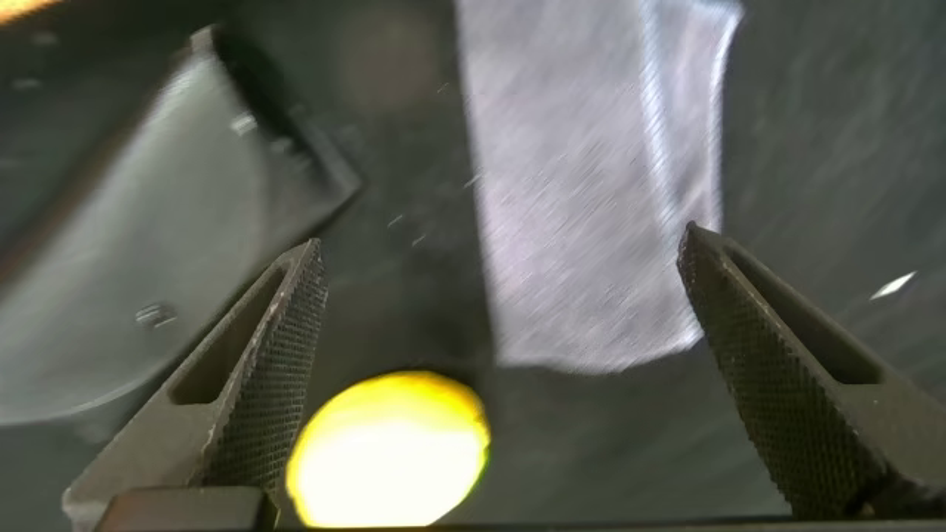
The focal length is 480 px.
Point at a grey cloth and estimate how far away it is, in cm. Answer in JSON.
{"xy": [593, 74], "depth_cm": 17.0}
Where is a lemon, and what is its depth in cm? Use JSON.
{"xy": [392, 444], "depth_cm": 18.7}
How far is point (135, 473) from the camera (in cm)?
6.3
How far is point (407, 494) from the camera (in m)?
0.192
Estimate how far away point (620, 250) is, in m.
0.194
